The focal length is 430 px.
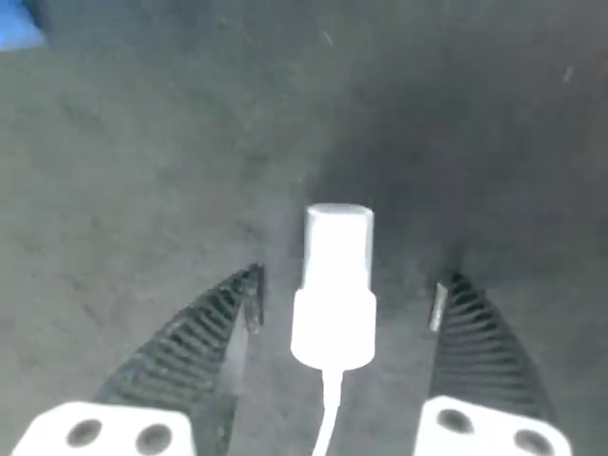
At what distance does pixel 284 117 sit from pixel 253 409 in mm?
101

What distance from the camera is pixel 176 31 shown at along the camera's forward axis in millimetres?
119

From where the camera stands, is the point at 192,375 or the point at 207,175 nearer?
the point at 192,375

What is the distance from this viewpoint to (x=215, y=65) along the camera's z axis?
0.119m

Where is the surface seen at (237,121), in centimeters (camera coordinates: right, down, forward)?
(-1.7, -2.9, 12.1)

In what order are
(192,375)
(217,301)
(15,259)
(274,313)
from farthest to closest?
(15,259) → (274,313) → (217,301) → (192,375)

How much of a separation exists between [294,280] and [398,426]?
2.26 inches

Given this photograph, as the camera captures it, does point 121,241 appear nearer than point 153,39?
No

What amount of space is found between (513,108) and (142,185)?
0.107 m

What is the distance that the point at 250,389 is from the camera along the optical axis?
0.149 meters

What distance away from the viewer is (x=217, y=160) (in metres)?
0.127

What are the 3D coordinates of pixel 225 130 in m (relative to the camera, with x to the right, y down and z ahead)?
(-0.021, -0.026, 0.123)

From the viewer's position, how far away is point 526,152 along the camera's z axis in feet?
0.345

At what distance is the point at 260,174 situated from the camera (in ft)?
0.408

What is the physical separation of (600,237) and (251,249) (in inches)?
3.66

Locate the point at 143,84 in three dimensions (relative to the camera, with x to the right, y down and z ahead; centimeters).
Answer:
(-4.5, -4.0, 12.5)

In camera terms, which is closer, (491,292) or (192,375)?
(192,375)

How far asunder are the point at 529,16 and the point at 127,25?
0.103 m

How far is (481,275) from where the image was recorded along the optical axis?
11.7 cm

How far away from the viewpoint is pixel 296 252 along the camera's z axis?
0.129 meters

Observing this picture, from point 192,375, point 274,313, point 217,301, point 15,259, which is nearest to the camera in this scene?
point 192,375

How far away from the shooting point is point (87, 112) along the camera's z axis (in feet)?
0.437

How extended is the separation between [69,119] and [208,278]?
0.066 meters
